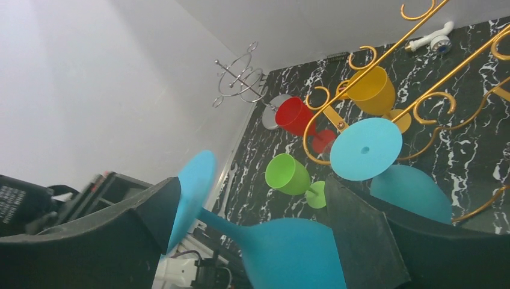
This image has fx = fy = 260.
If you measured from the camera, would the green cup or the wrench be closer?
the green cup

the green cup, width
around 102 millimetres

